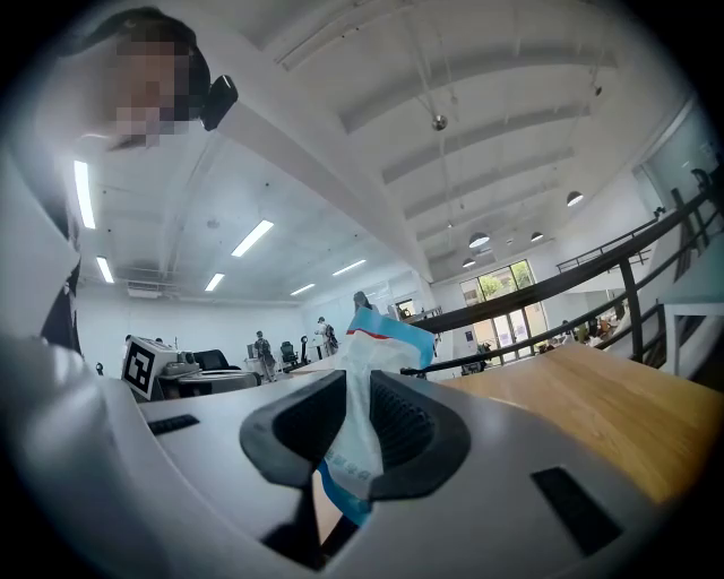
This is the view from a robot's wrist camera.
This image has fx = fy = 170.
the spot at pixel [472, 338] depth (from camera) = 710.2 cm
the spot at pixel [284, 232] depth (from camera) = 416.9 cm
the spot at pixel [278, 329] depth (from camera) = 686.0 cm
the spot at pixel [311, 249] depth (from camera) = 541.3 cm
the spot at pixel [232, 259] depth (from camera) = 449.0 cm
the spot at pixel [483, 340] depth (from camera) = 692.0 cm
